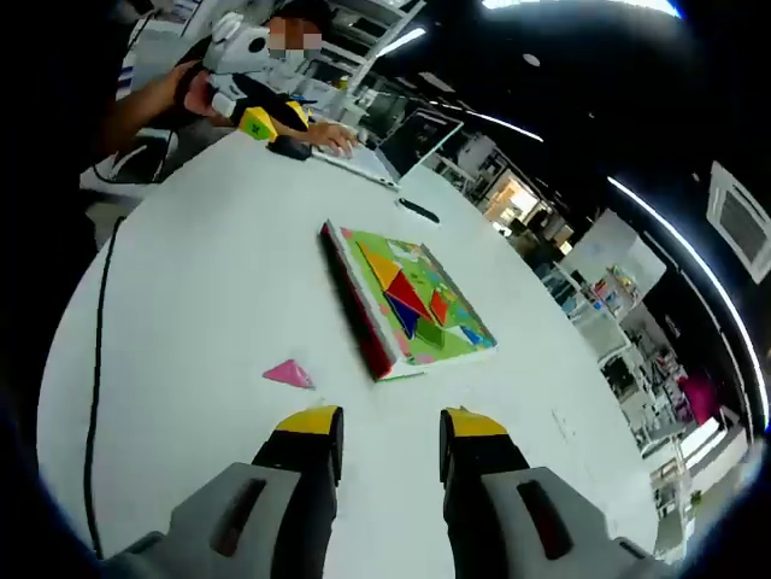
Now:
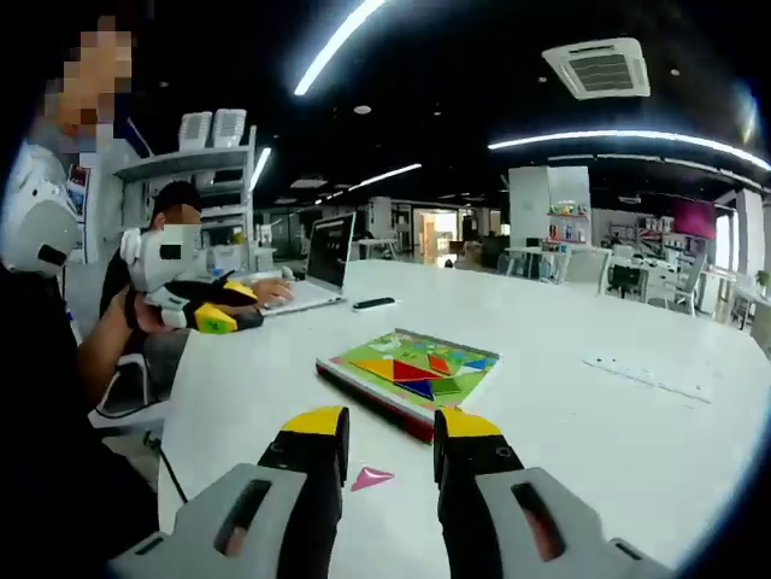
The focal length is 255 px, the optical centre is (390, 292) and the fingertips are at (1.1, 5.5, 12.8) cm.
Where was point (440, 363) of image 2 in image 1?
[440, 308]
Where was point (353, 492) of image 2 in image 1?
[264, 379]
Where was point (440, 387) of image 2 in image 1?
[424, 331]
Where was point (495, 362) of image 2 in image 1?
[489, 347]
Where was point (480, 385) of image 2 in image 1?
[462, 357]
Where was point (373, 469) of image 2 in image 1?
[299, 368]
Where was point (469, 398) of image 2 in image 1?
[443, 363]
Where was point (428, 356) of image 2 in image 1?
[434, 292]
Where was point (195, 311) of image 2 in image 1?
[247, 108]
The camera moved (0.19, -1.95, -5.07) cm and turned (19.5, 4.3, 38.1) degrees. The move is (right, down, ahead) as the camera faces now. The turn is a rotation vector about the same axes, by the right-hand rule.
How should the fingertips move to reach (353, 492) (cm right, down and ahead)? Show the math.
In image 1: (264, 379)
Lens distortion: too large to triangulate
Estimated depth ~ 16.6 cm
Right of the camera ~ -3.1 cm
Down from the camera ~ 17.1 cm
From the fingertips = (right, down, depth) - fingertips = (-3.1, 17.1, 16.6) - (1.1, 5.5, 12.8) = (-4.2, 11.6, 3.8) cm
Between the fingers? no
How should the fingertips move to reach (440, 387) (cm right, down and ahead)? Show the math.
In image 1: (424, 331)
Lens distortion: too large to triangulate
Estimated depth ~ 28.9 cm
Right of the camera ~ 6.0 cm
Down from the camera ~ 11.6 cm
From the fingertips = (right, down, depth) - fingertips = (6.0, 11.6, 28.9) - (1.1, 5.5, 12.8) = (4.9, 6.1, 16.1) cm
Between the fingers? no
